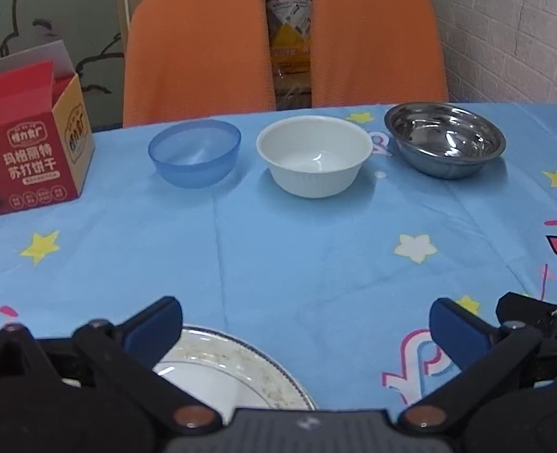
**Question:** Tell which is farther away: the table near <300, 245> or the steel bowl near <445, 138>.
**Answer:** The steel bowl is deeper.

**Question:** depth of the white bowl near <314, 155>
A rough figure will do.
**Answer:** Looks like 43 centimetres.

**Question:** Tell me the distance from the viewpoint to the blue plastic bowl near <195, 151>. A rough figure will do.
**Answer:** Its depth is about 44 centimetres.

